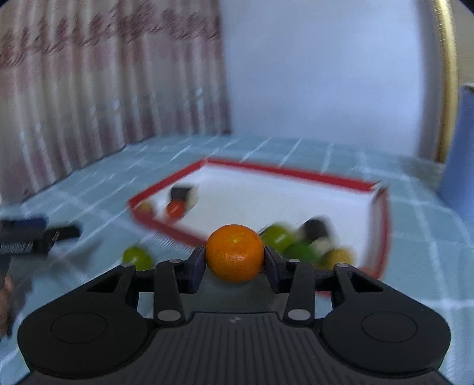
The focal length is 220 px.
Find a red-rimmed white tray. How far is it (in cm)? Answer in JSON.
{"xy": [254, 195], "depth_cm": 33.6}
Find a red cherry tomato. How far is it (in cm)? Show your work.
Position in the image: (175, 209)
Edge pixels: (175, 199), (175, 219)
Size in pixels = 219 - 199 = 20 px
Actual size ≈ 2.7 cm
Distance from the camera = focal length · actual size / size in pixels = 220 · 2.7 / 20 = 29.7 cm
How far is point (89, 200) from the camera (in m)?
0.374
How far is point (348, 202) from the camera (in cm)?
29.5
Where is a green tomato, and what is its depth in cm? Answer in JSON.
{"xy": [135, 256], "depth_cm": 20.1}
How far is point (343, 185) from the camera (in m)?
0.302
